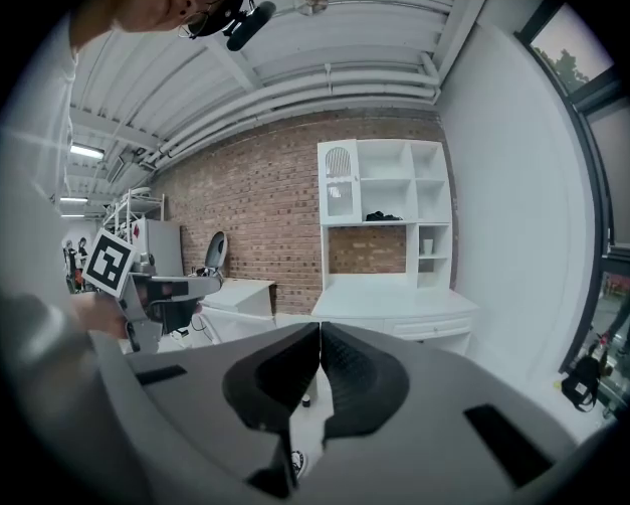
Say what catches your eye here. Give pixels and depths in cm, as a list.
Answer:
- tall white hutch [382, 210]: 122.5 cm

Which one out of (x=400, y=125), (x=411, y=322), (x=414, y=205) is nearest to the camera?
(x=411, y=322)

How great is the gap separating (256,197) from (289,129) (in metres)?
0.861

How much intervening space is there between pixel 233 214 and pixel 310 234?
964 mm

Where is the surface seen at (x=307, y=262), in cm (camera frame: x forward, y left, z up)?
(150.4, 7.0, -9.5)

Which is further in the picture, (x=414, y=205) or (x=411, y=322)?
(x=414, y=205)

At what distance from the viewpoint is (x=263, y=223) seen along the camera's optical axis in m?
1.557

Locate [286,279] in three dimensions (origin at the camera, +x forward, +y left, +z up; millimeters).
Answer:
(1573, 296, -281)

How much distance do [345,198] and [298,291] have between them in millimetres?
1021

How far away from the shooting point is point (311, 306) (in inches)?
61.12

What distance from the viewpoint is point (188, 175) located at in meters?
1.742

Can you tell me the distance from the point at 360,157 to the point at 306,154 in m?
0.550

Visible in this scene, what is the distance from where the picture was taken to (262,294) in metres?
1.391

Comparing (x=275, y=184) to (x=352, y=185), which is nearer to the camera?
(x=352, y=185)

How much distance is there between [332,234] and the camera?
1418 mm

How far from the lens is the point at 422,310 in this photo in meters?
0.736

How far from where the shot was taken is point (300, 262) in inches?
59.83

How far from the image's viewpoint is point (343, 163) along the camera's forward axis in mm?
1028
